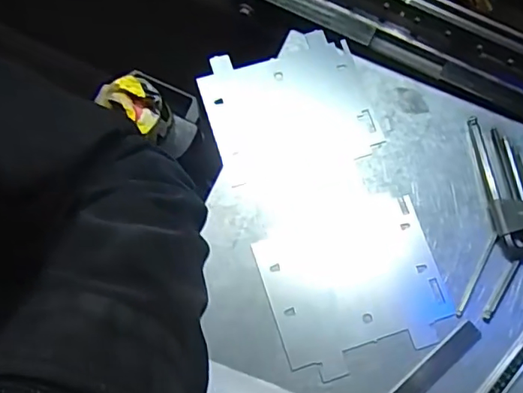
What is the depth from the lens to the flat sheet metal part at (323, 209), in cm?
61.5
